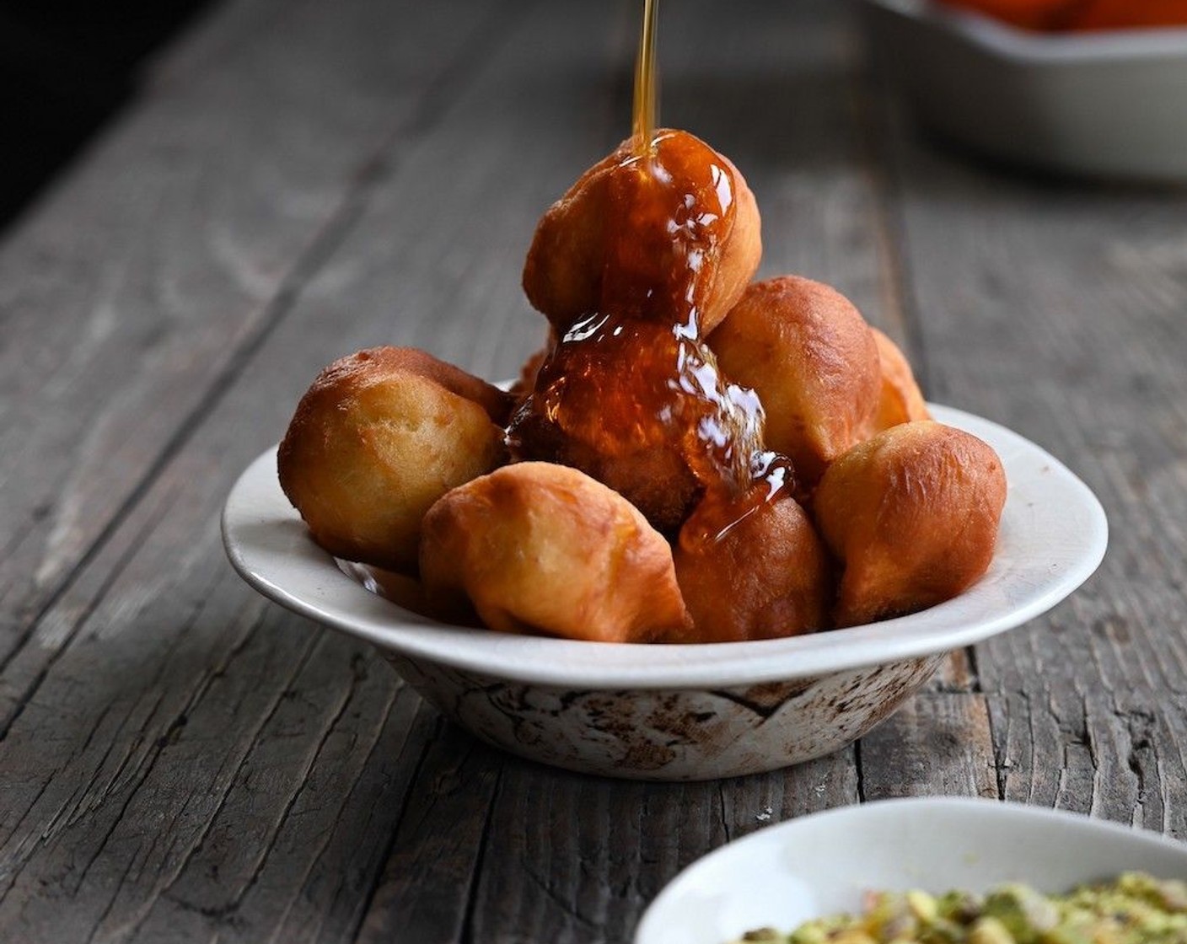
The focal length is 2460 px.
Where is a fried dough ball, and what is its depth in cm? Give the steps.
Location: (553, 557)
Opposite edges: (425, 517), (681, 600)
Size in pixels = √((681 - 425)² + (600 - 517)²) = 269 px
Actual size ≈ 4.7 cm
Distance from the camera = focal length × actual size / size in pixels = 2460 × 4.7 / 269 = 43.0 cm
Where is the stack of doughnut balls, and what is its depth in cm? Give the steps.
Location: (652, 439)
Opposite edges: (284, 439), (996, 458)
Size in pixels = √((996 - 284)² + (458 - 439)²) = 712 px
Actual size ≈ 13.3 cm
Distance from the camera = focal length × actual size / size in pixels = 2460 × 13.3 / 712 = 46.0 cm
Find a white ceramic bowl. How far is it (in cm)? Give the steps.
Location: (686, 679)
Opposite edges: (259, 590), (1096, 566)
Size in pixels = √((1096 - 259)² + (590 - 566)²) = 837 px
Actual size ≈ 15.2 cm
Distance from the camera = focal length × actual size / size in pixels = 2460 × 15.2 / 837 = 44.7 cm
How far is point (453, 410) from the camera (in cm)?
46.6
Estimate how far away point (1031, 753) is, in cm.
49.1
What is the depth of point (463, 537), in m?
0.43
